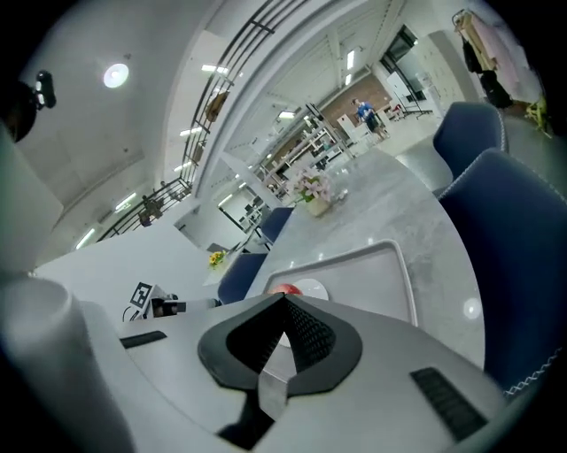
Question: I want to know how far the spot at pixel column 356, row 118 is from the camera. Report lengths in centimetres. Leave out the unit.
Answer: 422

Question: camera to the spot at pixel column 236, row 147 distance pls
Report lengths in centimetres. Leave out the unit.
Answer: 321

Question: Can you measure the spot at pixel column 236, row 147 to the spot at pixel column 221, row 111, in centimetres? Leave out the unit.
Answer: 123

Question: what is distance of the spot at pixel column 353, row 217 to the camera
Report lengths in centimetres. Leave out the unit.
Answer: 40

Question: Tell me the distance from the camera to the spot at pixel column 162, row 191. Report lengths in centimetres. Leave out the unit.
Answer: 361

Question: Out of the spot at pixel column 221, row 111 and the spot at pixel column 370, row 117, which one is the farther away?
Answer: spot at pixel column 370, row 117

